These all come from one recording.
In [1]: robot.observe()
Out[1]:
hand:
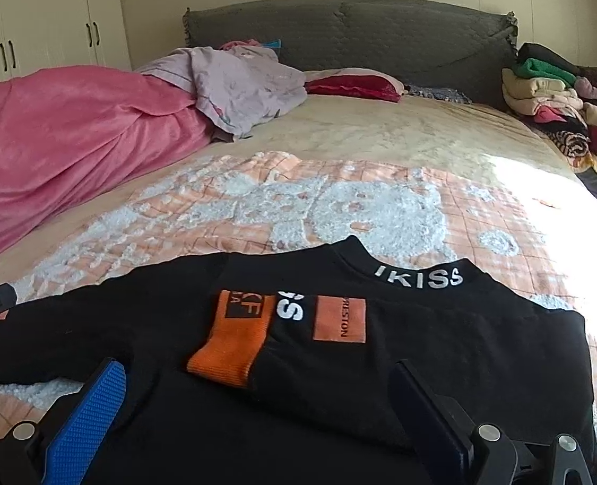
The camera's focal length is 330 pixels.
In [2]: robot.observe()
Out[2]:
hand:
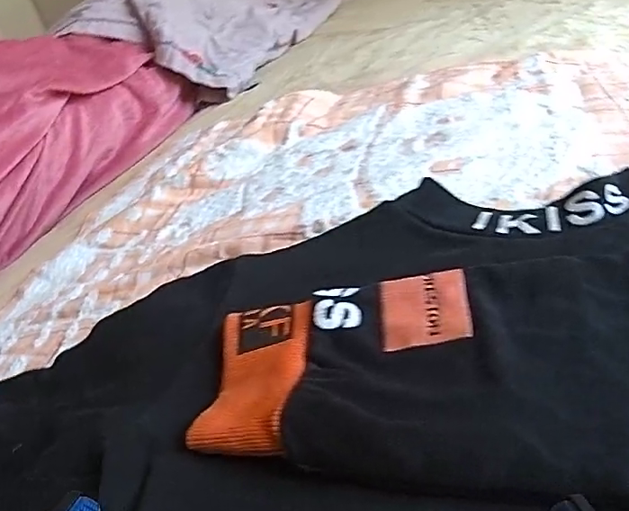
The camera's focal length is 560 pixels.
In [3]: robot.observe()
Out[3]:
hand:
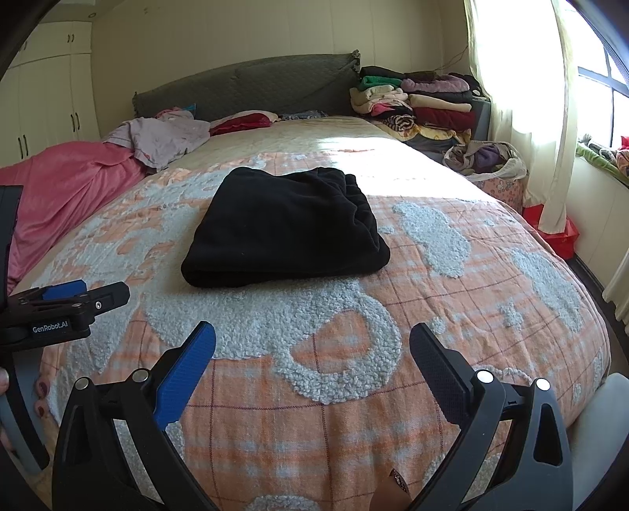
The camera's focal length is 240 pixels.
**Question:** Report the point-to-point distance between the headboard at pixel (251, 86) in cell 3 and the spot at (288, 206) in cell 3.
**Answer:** Approximately 204.0 cm.

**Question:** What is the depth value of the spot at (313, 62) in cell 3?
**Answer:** The spot at (313, 62) in cell 3 sits about 156.7 cm away.

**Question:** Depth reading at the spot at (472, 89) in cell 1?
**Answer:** 155.5 cm, roughly.

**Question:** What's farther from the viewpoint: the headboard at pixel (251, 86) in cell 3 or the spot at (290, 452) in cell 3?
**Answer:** The headboard at pixel (251, 86) in cell 3 is further.

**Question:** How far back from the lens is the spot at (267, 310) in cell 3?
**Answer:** Looks like 20.6 cm.

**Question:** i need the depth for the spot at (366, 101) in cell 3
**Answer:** 144.1 cm from the camera.

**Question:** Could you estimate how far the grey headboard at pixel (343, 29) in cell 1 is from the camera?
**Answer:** 165.7 cm, roughly.

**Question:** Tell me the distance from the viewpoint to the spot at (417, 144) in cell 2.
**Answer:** I'd estimate 44.9 cm.

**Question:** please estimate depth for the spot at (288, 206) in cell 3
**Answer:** I'd say 25.2 cm.

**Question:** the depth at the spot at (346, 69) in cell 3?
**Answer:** Looks like 159.0 cm.

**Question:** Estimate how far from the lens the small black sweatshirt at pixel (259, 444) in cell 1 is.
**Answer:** I'd say 17.0 cm.

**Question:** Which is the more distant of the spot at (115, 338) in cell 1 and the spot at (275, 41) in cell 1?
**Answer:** The farther one is the spot at (275, 41) in cell 1.

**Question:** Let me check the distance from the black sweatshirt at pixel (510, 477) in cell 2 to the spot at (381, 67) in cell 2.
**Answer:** They're about 62.0 cm apart.

